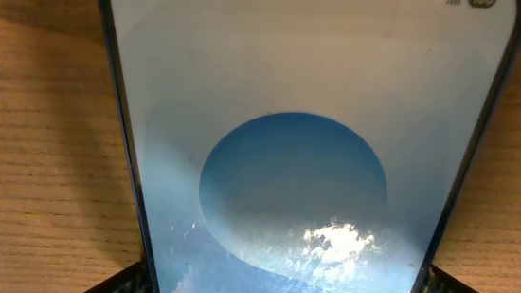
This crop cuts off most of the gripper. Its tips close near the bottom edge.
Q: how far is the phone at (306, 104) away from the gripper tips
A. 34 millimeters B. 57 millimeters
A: B
